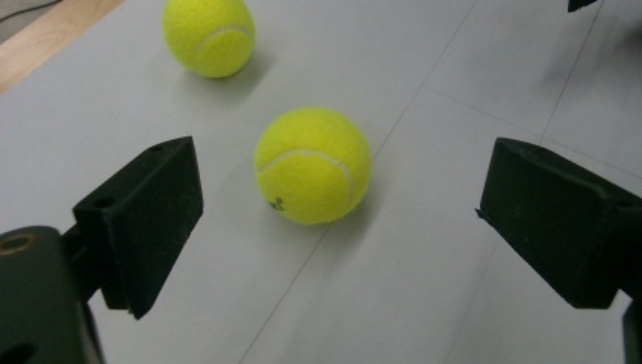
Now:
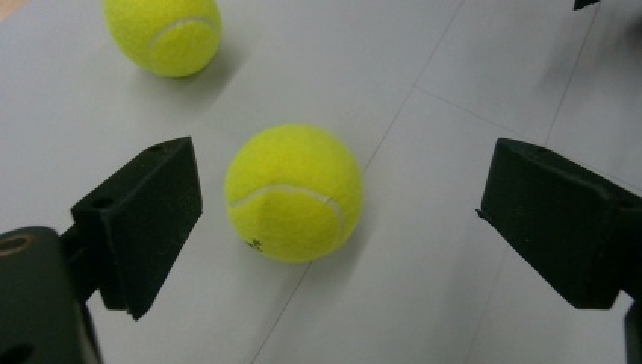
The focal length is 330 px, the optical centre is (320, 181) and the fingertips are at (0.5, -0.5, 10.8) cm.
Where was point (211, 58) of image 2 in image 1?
[245, 61]
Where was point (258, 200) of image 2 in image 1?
[281, 163]
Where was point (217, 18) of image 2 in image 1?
[252, 27]
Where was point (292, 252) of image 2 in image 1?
[309, 209]
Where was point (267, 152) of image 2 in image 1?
[289, 125]
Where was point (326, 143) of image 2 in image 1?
[339, 119]
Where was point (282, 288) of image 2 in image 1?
[300, 252]
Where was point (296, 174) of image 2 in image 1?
[313, 141]
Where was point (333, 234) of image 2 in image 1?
[344, 194]
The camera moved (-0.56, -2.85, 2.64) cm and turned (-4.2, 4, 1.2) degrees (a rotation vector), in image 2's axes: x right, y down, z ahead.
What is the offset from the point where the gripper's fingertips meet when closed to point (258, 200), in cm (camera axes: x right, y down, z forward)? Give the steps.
In image 1: (281, 163)
Lens distortion: small
Corrected for the turn = (281, 163) rotated by (4.2, -4, -1.2) degrees = (256, 139)
Shift in y = 139 - 200 = -61 px
Pixels from centre = 139 - 181 = -42 px
Depth = (focal length × move down - pixels from centre × move ahead) / shift = (330 × (-2.85) - (-42) × 2.64) / (-61) = (-940.5 - (-110.88)) / (-61) = -829.62 / (-61) = 13.6 cm
Right of the camera = (x - centre x) × depth / focal length = (258 - 320) × 13.6 / 330 = -2.6 cm
Down from the camera = (y - centre y) × depth / focal length = (200 - 181) × 13.6 / 330 = 0.8 cm
From the fingertips = (right, down, depth) - fingertips = (-2.6, 0.8, 13.6) - (0.5, -0.5, 10.8) = (-3.1, 1.3, 2.8) cm
Between the fingers? no
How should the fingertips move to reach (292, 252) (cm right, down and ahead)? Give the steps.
In image 1: (309, 209)
Lens distortion: small
Corrected for the turn = (309, 209) rotated by (4.2, -4, -1.2) degrees = (286, 185)
Shift in y = 185 - 252 = -67 px
Pixels from centre = 185 - 181 = 4 px
Depth = (focal length × move down - pixels from centre × move ahead) / shift = (330 × (-2.85) - 4 × 2.64) / (-67) = (-940.5 - 10.56) / (-67) = -951.06 / (-67) = 14.2 cm
Right of the camera = (x - centre x) × depth / focal length = (292 - 320) × 14.2 / 330 = -1.2 cm
Down from the camera = (y - centre y) × depth / focal length = (252 - 181) × 14.2 / 330 = 3.1 cm
From the fingertips = (right, down, depth) - fingertips = (-1.2, 3.1, 14.2) - (0.5, -0.5, 10.8) = (-1.7, 3.6, 3.4) cm
Between the fingers? no
